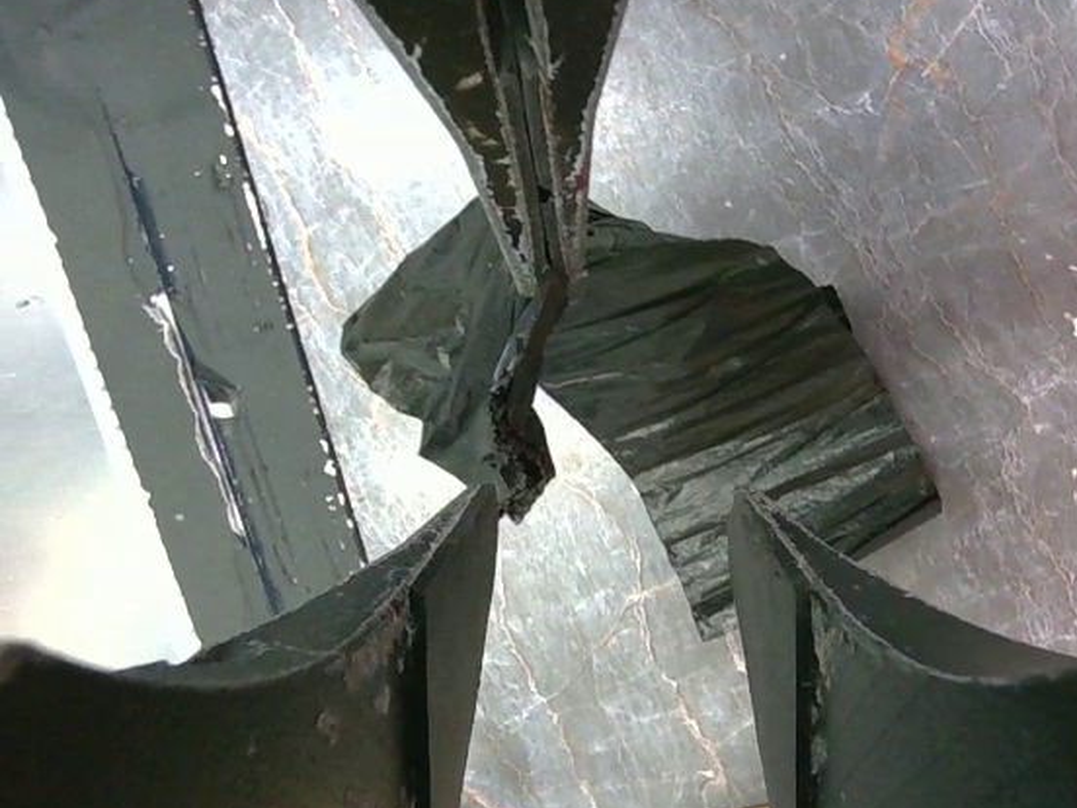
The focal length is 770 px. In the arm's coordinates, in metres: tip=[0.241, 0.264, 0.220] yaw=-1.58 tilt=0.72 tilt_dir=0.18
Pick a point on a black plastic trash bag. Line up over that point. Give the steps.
Black plastic trash bag: at (717, 371)
Going straight down, the gripper lands at: (684, 376)
Error right in the image ≈ 0.014 m
Error up in the image ≈ 0.002 m
Image right, in the arm's axes = (cos(yaw), sin(yaw)) = (cos(-1.58), sin(-1.58)) = (-0.009, -1.000)
Image up, in the arm's axes = (-sin(yaw), cos(yaw)) = (1.000, -0.009)
Move = error right × image right + error up × image up = 0.014 × (-0.009, -1.000) + 0.002 × (1.000, -0.009) = (0.002, -0.014) m
Goal = tip + move = (0.241, 0.264) + (0.002, -0.014) = (0.243, 0.250) m
Length of the move = √(0.002² + (-0.014)²) = 0.014 m
Already lined up (within 0.02 m)? 0.014 < 0.02, so yes
